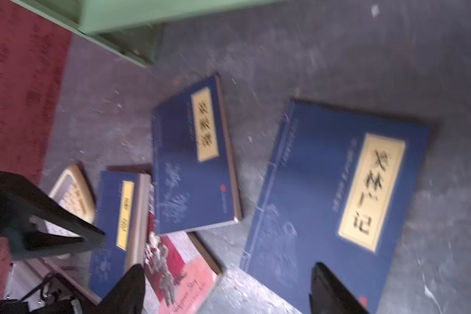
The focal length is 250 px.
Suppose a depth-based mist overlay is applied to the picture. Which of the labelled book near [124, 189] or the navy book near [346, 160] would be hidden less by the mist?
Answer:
the navy book
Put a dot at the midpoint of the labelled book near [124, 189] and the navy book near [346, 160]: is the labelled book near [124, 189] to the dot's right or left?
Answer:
left
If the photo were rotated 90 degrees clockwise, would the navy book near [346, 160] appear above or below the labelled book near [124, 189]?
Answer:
below
